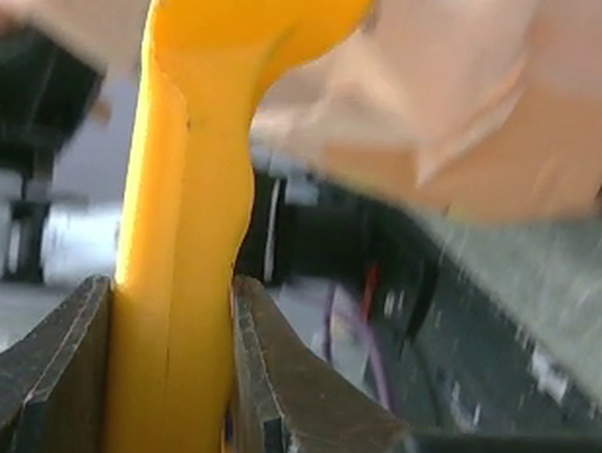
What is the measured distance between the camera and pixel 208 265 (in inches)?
5.15

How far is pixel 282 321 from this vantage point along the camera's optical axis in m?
0.117

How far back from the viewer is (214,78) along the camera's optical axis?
0.137 m

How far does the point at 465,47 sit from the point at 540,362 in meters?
0.197

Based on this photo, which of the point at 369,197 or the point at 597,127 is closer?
the point at 597,127

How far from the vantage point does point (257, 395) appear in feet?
0.291

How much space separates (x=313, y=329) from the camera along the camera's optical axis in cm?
66.6

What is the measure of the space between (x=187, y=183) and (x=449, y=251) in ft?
1.169

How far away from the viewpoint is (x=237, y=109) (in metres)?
0.138

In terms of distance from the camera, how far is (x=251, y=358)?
100 millimetres

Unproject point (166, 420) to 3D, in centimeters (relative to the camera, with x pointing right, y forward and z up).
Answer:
(-2.2, 12.2, -3.1)

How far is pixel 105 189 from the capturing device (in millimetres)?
821

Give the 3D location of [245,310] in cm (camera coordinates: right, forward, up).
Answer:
(-0.9, 12.0, -1.3)

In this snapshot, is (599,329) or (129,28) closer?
(129,28)

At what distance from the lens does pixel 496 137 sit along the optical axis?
261 mm

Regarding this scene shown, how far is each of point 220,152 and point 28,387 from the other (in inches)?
2.41

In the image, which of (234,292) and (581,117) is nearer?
(234,292)

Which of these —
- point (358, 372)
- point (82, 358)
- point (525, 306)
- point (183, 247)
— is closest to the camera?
point (82, 358)

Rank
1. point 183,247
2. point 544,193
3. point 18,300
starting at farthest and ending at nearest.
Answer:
point 18,300, point 544,193, point 183,247

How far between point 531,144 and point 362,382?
32.8cm

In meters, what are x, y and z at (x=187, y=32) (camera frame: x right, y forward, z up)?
(-0.021, 0.136, 0.035)

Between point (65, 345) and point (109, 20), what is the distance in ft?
0.609
